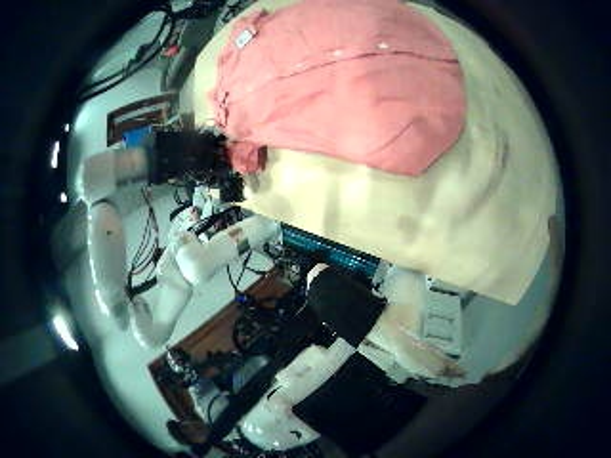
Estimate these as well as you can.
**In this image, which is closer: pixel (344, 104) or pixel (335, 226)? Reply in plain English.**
That would be pixel (344, 104).

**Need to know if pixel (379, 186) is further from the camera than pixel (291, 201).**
no

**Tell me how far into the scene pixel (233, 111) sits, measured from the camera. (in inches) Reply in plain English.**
The camera is 12.7 inches from pixel (233, 111).

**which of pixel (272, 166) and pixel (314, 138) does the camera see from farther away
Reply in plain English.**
Pixel (272, 166) is further away.

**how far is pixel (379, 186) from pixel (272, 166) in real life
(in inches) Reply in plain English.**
The distance is about 9.8 inches.

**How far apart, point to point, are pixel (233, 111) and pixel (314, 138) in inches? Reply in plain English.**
Somewhere around 11.8 inches.

